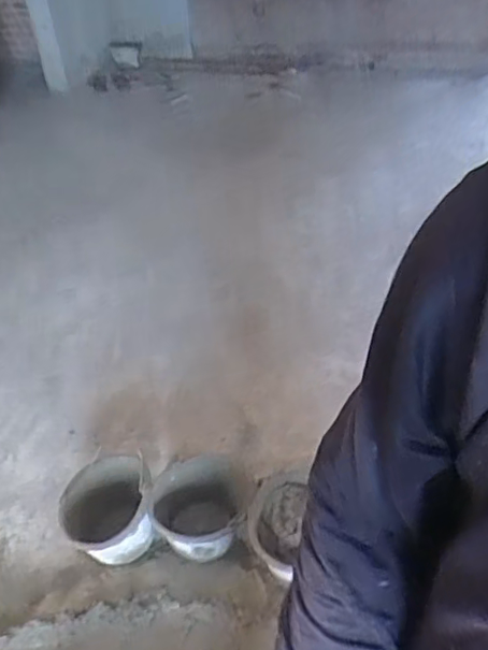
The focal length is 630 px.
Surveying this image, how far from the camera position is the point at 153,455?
1750 mm

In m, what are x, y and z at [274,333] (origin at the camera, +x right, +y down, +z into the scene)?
(0.109, 0.032, 2.217)

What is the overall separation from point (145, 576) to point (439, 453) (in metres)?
1.39

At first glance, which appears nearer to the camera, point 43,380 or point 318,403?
point 318,403

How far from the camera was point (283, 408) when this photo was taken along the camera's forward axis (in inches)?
74.13

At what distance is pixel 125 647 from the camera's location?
136.6 centimetres

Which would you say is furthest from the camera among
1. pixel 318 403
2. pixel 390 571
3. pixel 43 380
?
pixel 43 380

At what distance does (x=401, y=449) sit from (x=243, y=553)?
1369mm

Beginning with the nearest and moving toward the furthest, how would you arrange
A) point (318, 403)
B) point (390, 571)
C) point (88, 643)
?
point (390, 571)
point (88, 643)
point (318, 403)

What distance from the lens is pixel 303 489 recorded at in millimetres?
1475

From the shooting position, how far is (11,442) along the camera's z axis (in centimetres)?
186.8

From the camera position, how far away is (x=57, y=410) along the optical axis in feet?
6.43

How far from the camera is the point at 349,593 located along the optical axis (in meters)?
0.42

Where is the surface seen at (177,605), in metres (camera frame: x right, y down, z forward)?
(-0.151, 0.640, 1.433)

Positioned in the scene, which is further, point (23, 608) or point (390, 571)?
point (23, 608)

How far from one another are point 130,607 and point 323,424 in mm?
703

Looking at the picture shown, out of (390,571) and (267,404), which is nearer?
(390,571)

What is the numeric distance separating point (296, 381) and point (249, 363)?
0.576 ft

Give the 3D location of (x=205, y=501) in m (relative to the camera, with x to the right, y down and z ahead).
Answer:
(-0.095, 0.440, 1.562)

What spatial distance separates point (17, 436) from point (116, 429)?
0.956 ft

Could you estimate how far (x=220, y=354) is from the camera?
2.15 metres

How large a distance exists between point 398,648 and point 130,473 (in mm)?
1152

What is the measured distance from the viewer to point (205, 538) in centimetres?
140.3
